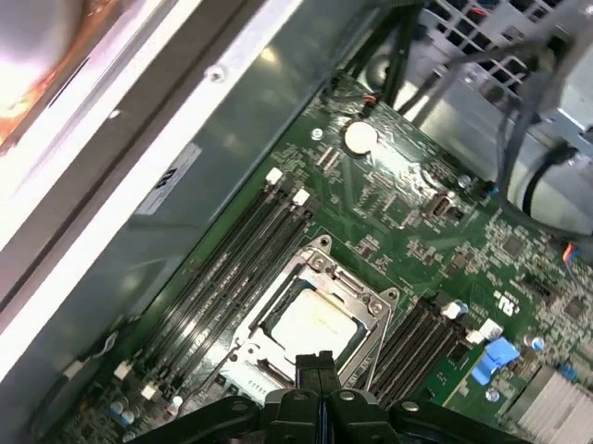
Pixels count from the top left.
(1) what is distance of point <560, 388> to the camera
Use millimetres. Return JSON.
Solution: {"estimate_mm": 229}
(2) So is point <24, 119> further from the camera than 400 mm, would you say? Return JSON.
Solution: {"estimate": false}
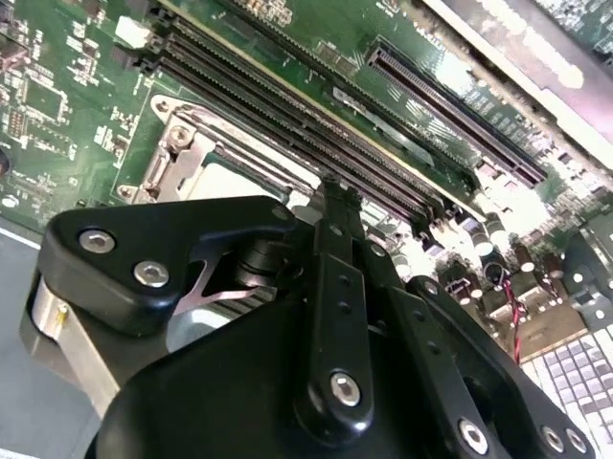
(3) what is distance of point <15, 285> to the camera
Use millimetres. Return JSON.
Solution: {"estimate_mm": 197}
(4) So is point <452, 438> further from the camera than 100 mm, would you say? Return JSON.
Solution: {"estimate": false}
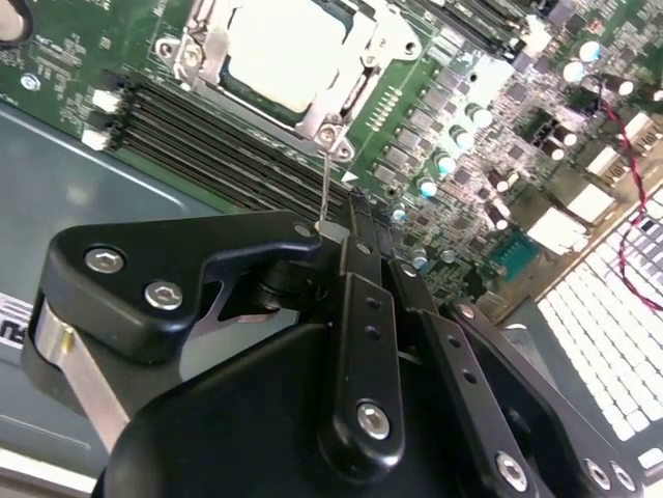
(5) what is distance of point <159, 190> to the camera
Use millimetres. Return JSON.
Solution: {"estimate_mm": 212}
(6) So is point <603, 473> further from the camera than 200 mm, would you say? Return JSON.
Solution: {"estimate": false}
